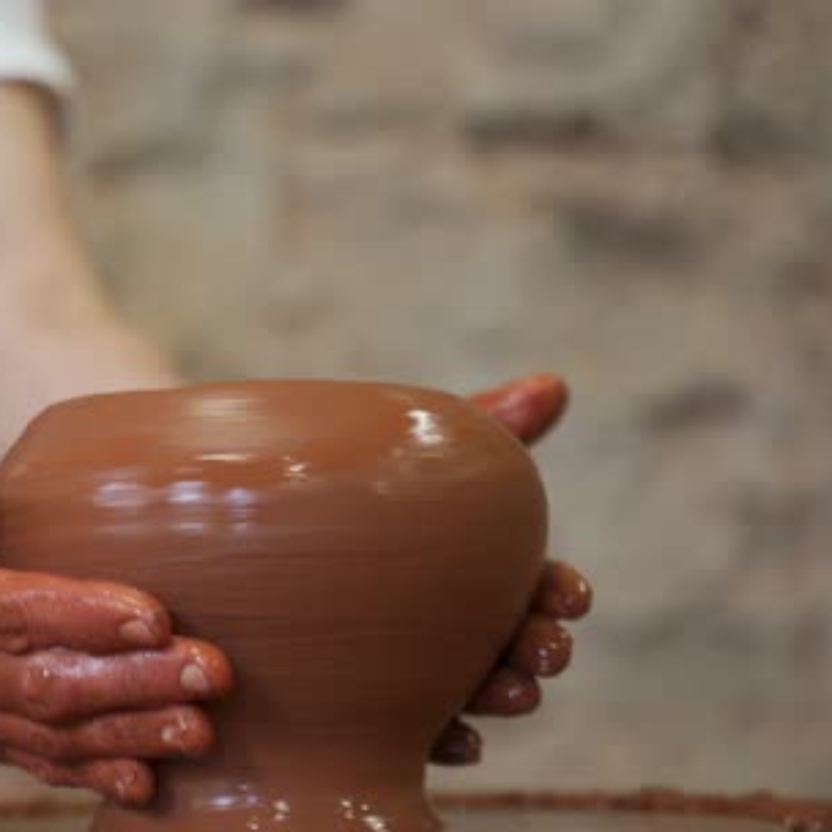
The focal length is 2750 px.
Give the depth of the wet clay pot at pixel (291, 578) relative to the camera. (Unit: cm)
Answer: 95.5 cm
